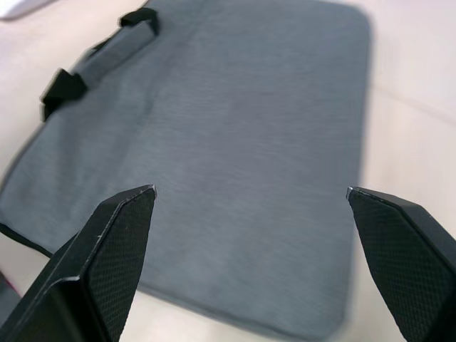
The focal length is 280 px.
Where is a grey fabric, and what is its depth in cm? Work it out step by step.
Location: (235, 113)
Endpoints: (30, 144), (357, 175)
Apparent span = sqrt((357 - 30)**2 + (175 - 144)**2) = 328 px
Physical span ~ 26.2 cm
Distance from the camera = focal length * physical span / apparent span = 280 * 26.2 / 328 = 22.4 cm
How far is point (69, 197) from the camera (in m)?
0.21
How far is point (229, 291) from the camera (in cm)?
17.3
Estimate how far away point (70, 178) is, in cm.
22.0
